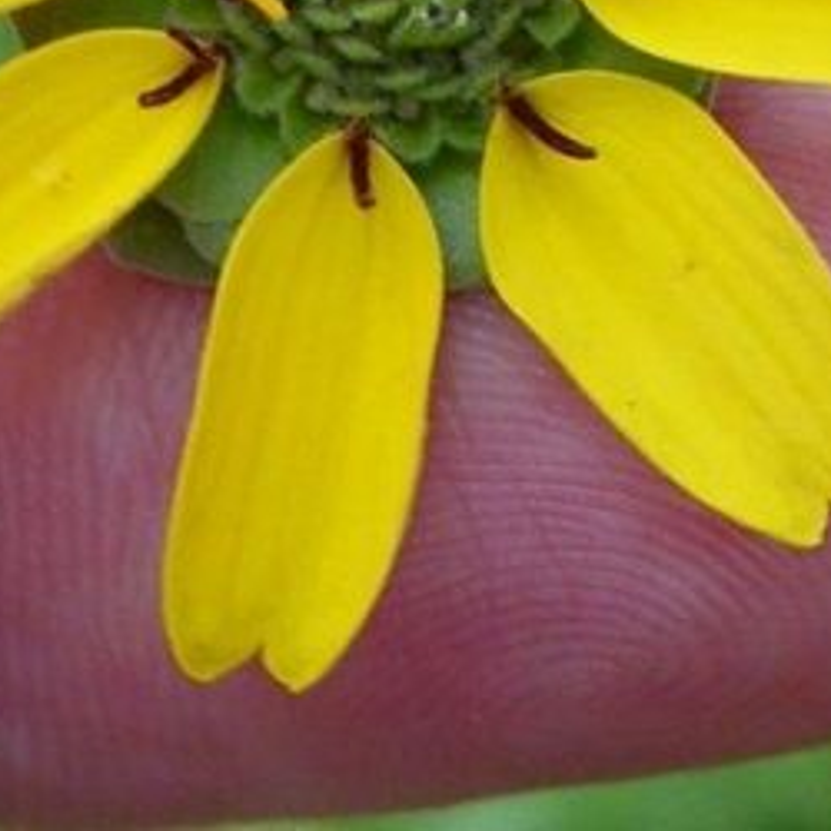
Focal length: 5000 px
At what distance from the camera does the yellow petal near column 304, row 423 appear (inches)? 5.0 in
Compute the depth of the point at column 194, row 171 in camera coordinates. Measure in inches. 5.1 in
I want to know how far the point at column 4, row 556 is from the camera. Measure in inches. 5.5 in
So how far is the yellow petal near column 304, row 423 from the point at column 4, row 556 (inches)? 0.6 in
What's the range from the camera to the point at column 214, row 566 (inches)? 5.0 in
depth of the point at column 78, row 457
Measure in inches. 5.5 in
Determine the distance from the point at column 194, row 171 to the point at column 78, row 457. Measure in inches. 0.5 in
